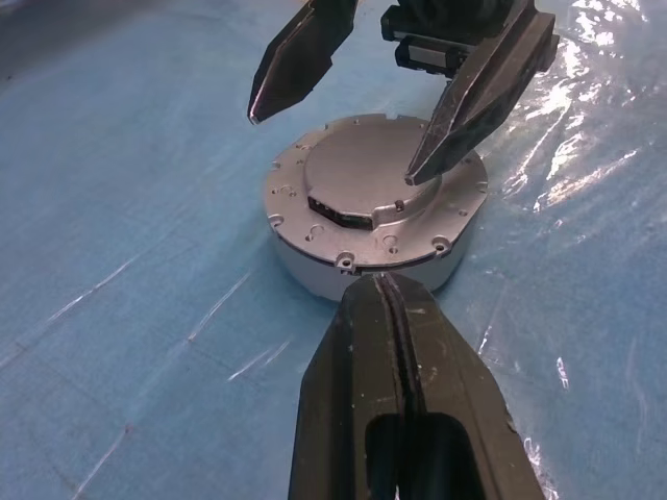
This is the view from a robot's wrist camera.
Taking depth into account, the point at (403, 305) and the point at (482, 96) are 0.094 metres apart.
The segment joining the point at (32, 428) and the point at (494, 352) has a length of 0.184 metres.
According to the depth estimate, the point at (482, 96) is 0.137 metres from the camera.
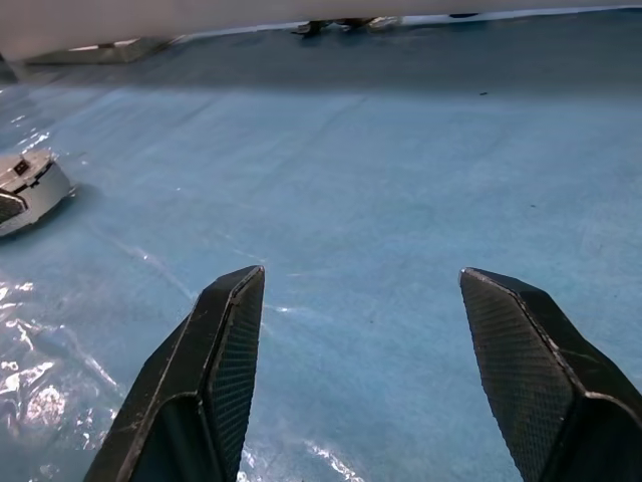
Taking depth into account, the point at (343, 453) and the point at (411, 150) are 0.214 metres apart.
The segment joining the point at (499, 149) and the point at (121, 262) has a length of 0.265 metres.
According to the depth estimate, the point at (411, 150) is 0.289 metres from the camera.
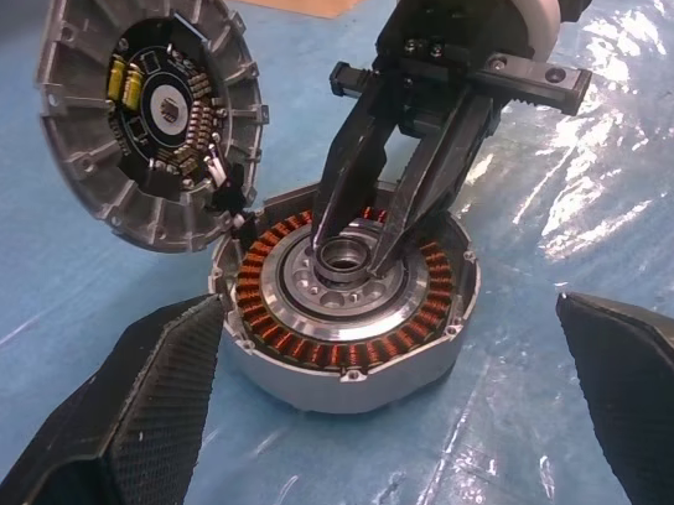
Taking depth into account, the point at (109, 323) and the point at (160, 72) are 0.104 metres apart.
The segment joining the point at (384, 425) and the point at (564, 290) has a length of 0.100 metres.
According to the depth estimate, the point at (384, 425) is 0.164 metres from the camera.
